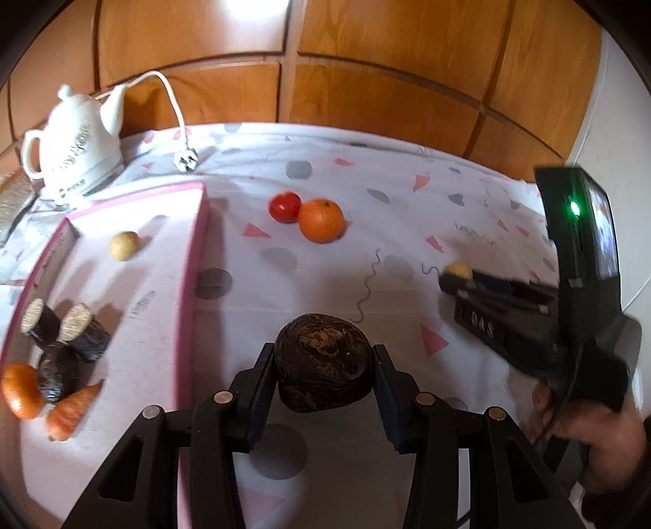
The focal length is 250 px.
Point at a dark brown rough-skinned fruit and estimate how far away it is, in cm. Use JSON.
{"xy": [324, 366], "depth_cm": 9.9}
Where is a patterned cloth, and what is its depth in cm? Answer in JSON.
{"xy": [366, 195], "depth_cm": 28.2}
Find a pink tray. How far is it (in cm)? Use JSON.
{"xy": [191, 285], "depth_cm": 15.0}
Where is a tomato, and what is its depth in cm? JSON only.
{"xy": [286, 206], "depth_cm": 21.8}
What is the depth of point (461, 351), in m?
0.167
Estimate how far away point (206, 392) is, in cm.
12.2
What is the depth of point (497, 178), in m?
0.436
